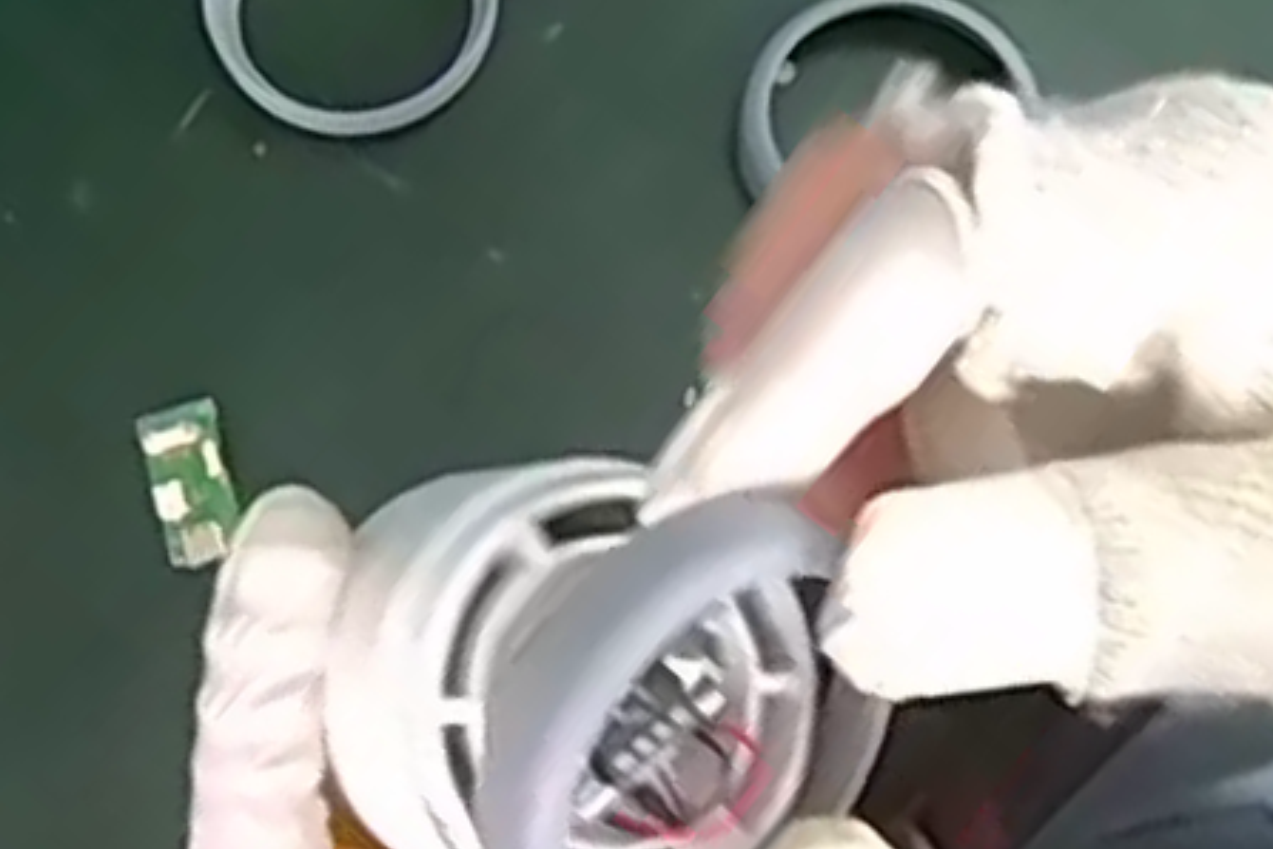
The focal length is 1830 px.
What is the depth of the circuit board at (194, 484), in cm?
35.2
